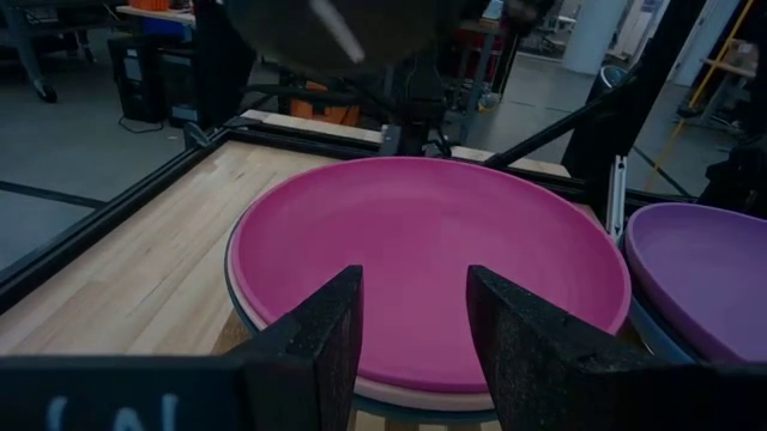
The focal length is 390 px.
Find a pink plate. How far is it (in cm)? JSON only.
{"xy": [414, 217], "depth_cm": 26.4}
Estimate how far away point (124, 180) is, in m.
2.330
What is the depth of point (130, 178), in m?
2.351
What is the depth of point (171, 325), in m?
0.382
